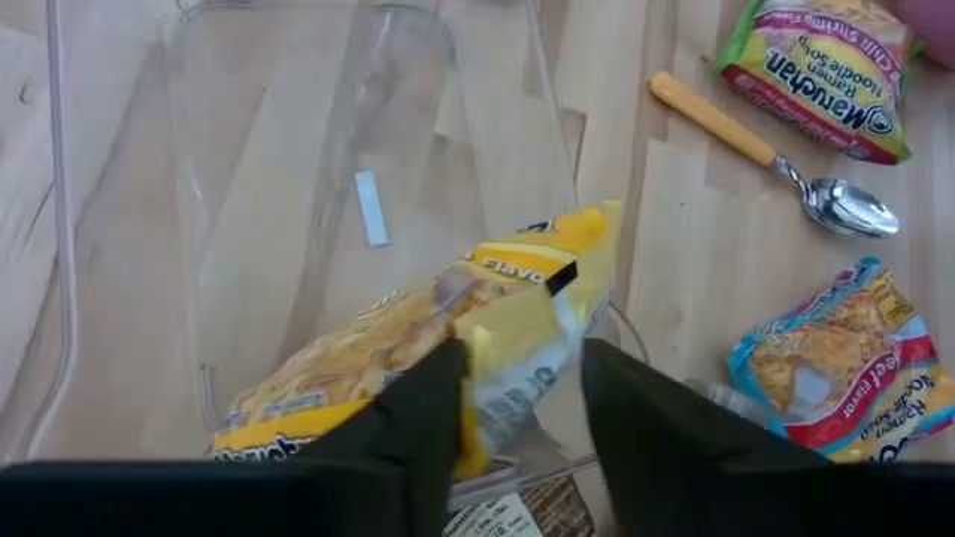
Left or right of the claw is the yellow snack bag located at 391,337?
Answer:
left
